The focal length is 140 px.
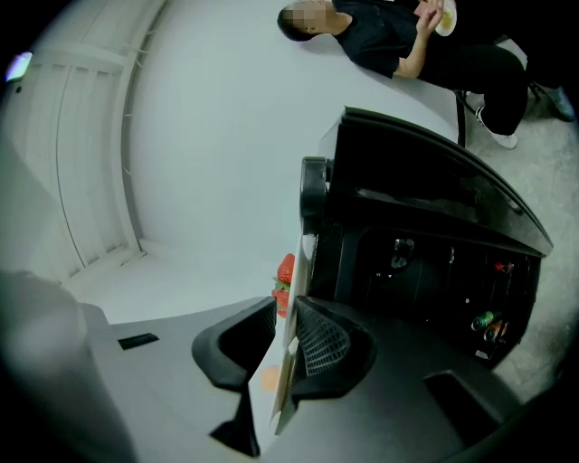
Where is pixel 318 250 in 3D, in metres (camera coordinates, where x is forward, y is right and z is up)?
(0.110, 0.024, -0.015)

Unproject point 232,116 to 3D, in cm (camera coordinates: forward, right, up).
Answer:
(58.3, -31.2, 63.4)

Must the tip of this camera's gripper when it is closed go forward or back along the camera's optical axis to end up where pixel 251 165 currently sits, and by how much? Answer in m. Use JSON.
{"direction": "forward", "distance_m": 0.582}

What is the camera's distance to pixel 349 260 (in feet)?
0.350

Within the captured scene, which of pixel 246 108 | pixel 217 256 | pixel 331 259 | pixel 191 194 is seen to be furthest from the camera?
pixel 217 256

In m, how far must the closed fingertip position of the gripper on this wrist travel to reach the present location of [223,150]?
0.847

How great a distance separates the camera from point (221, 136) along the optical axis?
2.071 ft

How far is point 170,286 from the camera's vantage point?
75.7 centimetres

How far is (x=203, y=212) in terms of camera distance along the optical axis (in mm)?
823

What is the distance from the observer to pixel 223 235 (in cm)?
86.9

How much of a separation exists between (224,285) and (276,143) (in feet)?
3.083

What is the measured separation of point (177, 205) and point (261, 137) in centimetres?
75.4

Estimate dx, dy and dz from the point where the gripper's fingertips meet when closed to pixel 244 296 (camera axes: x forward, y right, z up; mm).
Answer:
(699, -283, -355)

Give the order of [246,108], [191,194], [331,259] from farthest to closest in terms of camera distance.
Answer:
[191,194], [246,108], [331,259]

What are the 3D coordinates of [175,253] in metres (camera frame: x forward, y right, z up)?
(0.955, -0.963, -0.180)

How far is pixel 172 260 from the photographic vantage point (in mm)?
979

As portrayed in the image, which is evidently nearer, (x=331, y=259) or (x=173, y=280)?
(x=331, y=259)

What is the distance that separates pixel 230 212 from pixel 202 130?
538mm

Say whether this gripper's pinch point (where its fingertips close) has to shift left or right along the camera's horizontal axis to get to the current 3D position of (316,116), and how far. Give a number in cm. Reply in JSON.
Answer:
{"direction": "right", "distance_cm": 13.8}

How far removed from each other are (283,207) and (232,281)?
62.8 centimetres

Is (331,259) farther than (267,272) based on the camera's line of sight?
No

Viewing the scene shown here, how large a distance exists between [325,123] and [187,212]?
3.357 feet

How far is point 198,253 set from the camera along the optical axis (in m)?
0.940

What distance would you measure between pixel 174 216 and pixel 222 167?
1.872 feet

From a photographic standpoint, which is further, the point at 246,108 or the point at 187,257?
the point at 187,257

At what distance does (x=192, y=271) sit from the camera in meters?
0.926

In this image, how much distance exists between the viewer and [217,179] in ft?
2.403
